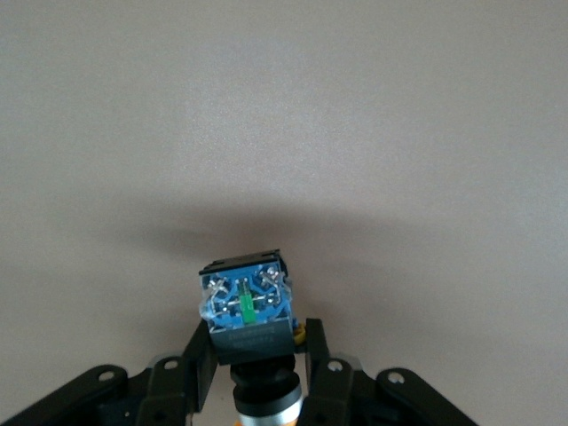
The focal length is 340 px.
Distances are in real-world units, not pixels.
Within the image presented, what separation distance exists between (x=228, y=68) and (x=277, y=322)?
0.137 metres

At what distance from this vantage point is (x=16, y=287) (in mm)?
198

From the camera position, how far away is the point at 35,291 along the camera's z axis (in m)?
0.198

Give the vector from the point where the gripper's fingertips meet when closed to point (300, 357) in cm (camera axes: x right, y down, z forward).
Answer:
(1.9, 2.2, 3.2)

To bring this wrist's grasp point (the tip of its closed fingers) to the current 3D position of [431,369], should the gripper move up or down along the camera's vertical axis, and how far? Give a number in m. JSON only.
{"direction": "down", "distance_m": 0.035}

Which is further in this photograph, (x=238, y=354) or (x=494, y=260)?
(x=494, y=260)

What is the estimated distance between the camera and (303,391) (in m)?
0.195

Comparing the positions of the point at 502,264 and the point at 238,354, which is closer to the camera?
the point at 238,354

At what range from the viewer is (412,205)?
7.82 inches

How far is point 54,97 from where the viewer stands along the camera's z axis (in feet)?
0.618

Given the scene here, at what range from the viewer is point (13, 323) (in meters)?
0.200

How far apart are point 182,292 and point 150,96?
0.370 ft

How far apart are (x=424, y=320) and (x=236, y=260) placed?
4.87 inches

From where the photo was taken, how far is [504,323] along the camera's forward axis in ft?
0.678

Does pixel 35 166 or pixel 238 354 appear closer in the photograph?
pixel 238 354

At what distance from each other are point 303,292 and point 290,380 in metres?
0.061

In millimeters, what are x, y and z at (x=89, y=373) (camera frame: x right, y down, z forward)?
(-63, 51, 109)

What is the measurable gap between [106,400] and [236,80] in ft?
0.522

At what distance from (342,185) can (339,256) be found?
0.041 meters

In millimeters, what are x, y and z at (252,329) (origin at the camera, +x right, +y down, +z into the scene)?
(-14, 47, 140)

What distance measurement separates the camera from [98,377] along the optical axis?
0.351 ft

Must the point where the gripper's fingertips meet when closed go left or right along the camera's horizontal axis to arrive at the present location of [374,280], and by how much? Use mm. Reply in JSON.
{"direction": "right", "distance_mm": 63}

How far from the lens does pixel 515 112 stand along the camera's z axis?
195 millimetres

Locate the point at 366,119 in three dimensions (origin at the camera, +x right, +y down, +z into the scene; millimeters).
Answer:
(45, -54, 193)

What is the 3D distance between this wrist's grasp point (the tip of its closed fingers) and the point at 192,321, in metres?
0.059
